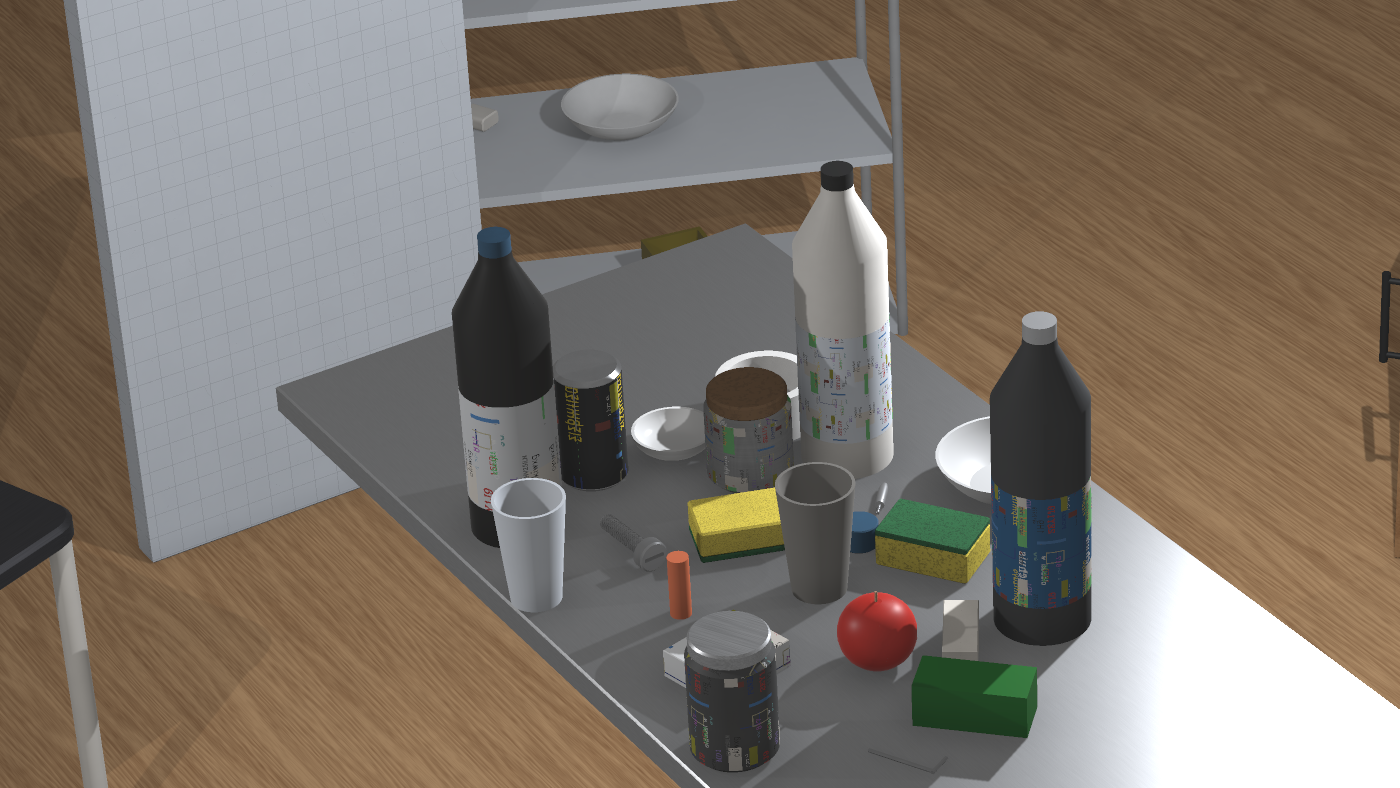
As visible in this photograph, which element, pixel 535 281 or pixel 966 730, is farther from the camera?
pixel 535 281

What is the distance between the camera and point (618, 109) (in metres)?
6.180

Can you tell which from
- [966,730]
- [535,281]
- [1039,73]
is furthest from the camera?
[1039,73]

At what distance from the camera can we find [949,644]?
3922 mm

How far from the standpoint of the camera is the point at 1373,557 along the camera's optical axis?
5.666m

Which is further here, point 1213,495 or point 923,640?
point 1213,495

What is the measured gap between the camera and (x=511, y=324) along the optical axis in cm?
402.1

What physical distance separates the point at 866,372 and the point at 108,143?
1607mm

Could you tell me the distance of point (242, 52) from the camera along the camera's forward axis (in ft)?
18.109

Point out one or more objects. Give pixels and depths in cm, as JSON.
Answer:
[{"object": "jar", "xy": [747, 429], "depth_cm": 415.7}, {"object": "plug", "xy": [881, 497], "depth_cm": 417.0}]

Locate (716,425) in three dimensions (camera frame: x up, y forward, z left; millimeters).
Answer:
(-29, 4169, -15)

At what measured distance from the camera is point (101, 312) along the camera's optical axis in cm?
635.0

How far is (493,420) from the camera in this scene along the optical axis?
13.352 feet

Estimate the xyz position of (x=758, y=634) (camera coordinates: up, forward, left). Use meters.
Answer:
(-0.204, 3.790, -0.050)

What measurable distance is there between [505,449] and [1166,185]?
260.0cm

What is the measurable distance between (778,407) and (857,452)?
9.4cm

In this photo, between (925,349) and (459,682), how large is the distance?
0.967 meters

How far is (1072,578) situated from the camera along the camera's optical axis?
3939 mm
